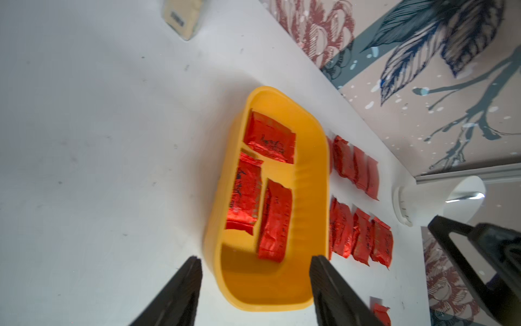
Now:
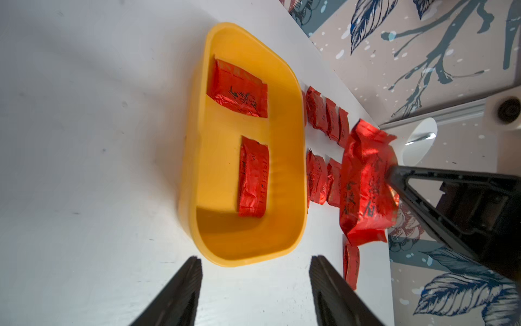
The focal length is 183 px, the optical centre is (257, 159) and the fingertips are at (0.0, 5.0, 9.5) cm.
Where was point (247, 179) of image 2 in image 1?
[269, 221]
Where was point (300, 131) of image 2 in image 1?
[324, 179]
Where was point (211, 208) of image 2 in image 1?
[234, 246]
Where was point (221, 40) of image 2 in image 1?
[259, 98]
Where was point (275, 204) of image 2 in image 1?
[294, 251]
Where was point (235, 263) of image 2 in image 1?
[250, 307]
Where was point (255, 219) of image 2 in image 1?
[273, 264]
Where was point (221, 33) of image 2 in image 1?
[261, 93]
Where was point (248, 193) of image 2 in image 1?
[269, 235]
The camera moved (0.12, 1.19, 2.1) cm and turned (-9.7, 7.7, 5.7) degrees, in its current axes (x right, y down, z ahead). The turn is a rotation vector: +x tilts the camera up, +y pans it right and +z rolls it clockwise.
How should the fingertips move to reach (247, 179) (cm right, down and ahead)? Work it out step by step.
Same point in image 1: (269, 221)
Lens distortion: small
Corrected for the turn = (269, 221) rotated by (9.7, -7.7, -5.7) degrees = (249, 188)
Parallax in y = 188 − 179 = 9 px, too small to triangulate
Depth ≈ 25.1 cm
Right of the camera ≈ -1.3 cm
Down from the camera ≈ 2.6 cm
Offset = (right, down, depth) − fingertips = (-1.3, 2.6, 25.1) − (0.0, 5.0, 9.5) = (-1.3, -2.4, 15.6) cm
Between the fingers? no
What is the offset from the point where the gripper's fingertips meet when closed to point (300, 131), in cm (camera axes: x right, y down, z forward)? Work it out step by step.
Same point in image 1: (324, 179)
Lens distortion: small, but non-square pixels can throw off triangulation
Depth ≈ 27.4 cm
Right of the camera ≈ 6.5 cm
Down from the camera ≈ -3.9 cm
Offset = (right, down, depth) − fingertips = (6.5, -3.9, 27.4) − (0.0, 5.0, 9.5) = (6.5, -8.9, 17.9) cm
Between the fingers? no
